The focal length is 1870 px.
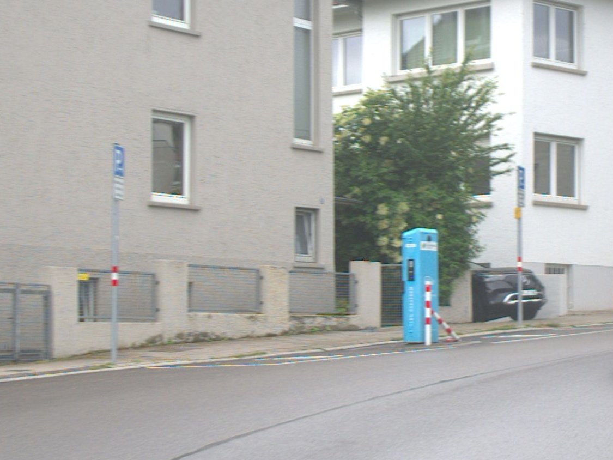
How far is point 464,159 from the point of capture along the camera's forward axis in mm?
36129

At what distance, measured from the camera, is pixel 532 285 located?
3472 centimetres

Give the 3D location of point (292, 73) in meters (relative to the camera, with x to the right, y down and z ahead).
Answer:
(-0.26, -2.83, 34.02)

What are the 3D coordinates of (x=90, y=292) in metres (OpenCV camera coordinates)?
(-3.22, 0.92, 27.79)

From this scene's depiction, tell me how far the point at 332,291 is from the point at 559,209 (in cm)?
806

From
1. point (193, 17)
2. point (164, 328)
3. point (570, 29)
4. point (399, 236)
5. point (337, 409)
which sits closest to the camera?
point (337, 409)

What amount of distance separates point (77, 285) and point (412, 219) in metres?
9.93

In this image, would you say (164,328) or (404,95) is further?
(404,95)

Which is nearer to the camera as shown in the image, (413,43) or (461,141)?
(461,141)

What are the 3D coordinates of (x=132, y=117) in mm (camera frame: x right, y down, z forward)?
(-2842, -1813, 30365)

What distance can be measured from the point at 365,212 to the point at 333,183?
9.28 ft

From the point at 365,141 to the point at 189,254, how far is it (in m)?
7.38

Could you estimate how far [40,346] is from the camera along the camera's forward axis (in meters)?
28.6

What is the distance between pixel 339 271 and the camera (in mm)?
34260

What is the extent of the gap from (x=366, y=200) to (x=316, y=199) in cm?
198

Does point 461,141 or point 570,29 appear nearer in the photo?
point 461,141

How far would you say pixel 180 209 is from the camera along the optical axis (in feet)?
103

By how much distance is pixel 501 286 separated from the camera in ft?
122

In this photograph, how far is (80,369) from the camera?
2397 centimetres

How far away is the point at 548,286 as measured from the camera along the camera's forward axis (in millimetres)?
37795

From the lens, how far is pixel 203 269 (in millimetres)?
30329

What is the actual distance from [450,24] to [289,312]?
12.7m

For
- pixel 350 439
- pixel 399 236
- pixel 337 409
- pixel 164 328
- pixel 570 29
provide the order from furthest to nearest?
pixel 570 29
pixel 399 236
pixel 164 328
pixel 337 409
pixel 350 439
